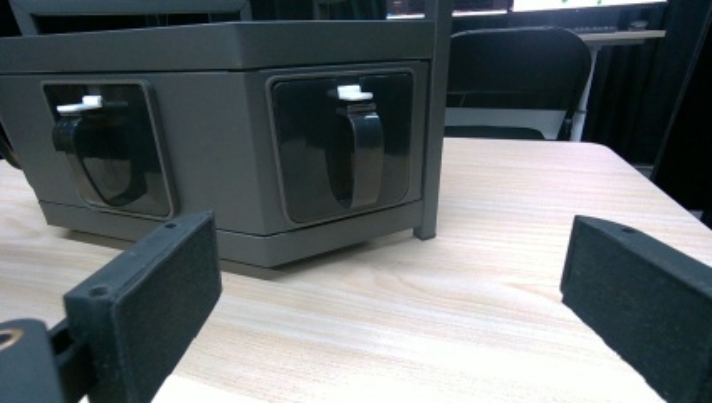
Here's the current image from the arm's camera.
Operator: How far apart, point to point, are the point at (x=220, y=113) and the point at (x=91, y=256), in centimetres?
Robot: 17.1
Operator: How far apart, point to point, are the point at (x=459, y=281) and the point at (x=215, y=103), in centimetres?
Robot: 17.2
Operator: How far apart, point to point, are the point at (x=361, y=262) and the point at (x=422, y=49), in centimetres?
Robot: 13.8
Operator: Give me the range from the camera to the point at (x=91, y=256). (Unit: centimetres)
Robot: 26.7
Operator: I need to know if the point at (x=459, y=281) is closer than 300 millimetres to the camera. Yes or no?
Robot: yes
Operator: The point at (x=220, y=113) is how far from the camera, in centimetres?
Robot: 18.9
